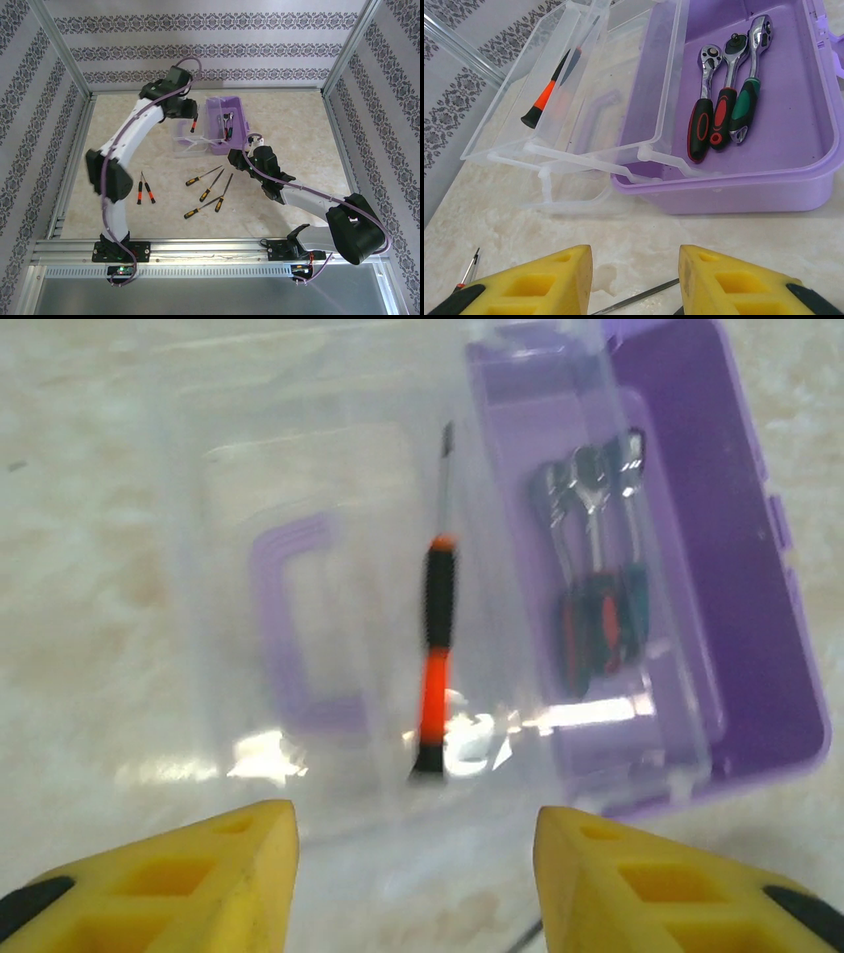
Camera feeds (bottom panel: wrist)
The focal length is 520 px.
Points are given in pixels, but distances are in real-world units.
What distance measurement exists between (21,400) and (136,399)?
64 millimetres

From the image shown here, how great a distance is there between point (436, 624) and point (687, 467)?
9.31 inches

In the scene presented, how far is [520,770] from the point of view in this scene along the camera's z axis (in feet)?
1.053

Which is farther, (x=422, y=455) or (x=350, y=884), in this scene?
(x=422, y=455)

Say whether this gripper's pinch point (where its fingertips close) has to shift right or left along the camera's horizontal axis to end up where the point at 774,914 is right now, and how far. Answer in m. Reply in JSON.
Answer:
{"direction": "right", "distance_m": 0.040}

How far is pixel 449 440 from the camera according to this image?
0.336 metres

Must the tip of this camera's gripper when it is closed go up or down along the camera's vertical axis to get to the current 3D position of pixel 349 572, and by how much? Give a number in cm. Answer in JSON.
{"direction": "up", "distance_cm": 7.5}

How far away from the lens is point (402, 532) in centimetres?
32.6

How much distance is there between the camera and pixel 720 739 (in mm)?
334

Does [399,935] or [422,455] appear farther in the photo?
[422,455]

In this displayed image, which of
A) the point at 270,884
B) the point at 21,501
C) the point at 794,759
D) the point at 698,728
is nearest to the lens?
the point at 270,884

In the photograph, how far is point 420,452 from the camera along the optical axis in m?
0.333

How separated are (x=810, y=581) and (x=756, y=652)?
108 millimetres

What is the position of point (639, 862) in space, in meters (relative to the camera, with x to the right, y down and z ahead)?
(0.031, 0.030, 0.071)

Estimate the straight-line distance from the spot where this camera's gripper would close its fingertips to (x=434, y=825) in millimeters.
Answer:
231

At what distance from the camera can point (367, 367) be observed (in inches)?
13.17

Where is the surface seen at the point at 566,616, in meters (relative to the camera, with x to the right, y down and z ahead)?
(0.097, -0.015, 0.328)

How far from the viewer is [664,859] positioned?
0.071 meters

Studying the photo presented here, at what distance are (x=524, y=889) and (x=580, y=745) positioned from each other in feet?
0.309

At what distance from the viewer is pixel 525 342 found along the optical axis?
277mm

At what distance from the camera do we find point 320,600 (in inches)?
12.39

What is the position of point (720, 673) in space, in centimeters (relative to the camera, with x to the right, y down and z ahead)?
(20.1, 2.2, 33.6)

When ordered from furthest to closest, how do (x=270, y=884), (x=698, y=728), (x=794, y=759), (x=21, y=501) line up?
(x=698, y=728) > (x=21, y=501) > (x=794, y=759) > (x=270, y=884)

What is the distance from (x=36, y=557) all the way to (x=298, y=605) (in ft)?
0.501

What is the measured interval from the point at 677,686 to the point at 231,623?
28.5 centimetres

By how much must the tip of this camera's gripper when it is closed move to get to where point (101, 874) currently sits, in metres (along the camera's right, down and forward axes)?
(-0.040, -0.005, -0.029)

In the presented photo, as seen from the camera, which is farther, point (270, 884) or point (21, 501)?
point (21, 501)
